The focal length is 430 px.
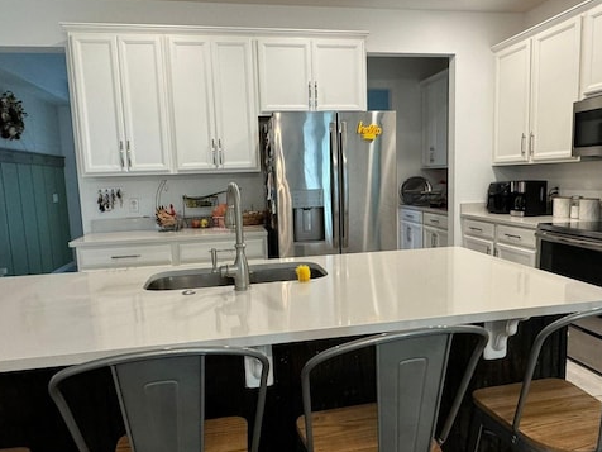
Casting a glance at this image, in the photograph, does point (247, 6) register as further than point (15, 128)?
No

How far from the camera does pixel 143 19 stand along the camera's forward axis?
3.52 m

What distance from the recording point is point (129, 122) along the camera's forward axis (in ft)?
11.1

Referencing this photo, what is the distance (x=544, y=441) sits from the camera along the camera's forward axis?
1119 mm

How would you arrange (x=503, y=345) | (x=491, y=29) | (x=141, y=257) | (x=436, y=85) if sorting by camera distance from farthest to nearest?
1. (x=436, y=85)
2. (x=491, y=29)
3. (x=141, y=257)
4. (x=503, y=345)

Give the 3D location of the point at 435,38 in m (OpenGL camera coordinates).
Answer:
(1.22, 1.70, -3.94)

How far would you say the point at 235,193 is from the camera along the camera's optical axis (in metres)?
1.65

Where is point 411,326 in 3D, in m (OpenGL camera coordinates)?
(0.30, -0.27, -1.16)

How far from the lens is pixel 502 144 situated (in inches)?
156

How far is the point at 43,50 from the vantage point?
3.49 m

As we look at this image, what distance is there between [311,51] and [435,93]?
6.60ft

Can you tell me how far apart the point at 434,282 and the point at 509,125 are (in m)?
2.92

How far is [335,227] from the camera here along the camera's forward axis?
11.0ft

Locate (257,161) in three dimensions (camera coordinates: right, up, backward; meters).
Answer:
(-0.36, 0.53, -3.57)

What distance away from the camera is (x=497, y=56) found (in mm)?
3982

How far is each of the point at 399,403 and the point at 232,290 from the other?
81 centimetres

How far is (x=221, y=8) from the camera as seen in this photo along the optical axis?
3608mm

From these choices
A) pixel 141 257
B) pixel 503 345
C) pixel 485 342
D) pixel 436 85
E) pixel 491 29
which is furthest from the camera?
pixel 436 85

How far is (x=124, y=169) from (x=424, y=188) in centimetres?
353

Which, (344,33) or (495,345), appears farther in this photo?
(344,33)

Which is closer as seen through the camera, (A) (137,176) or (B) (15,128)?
(A) (137,176)

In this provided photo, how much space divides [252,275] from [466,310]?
1.12 metres

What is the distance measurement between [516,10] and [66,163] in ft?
22.2
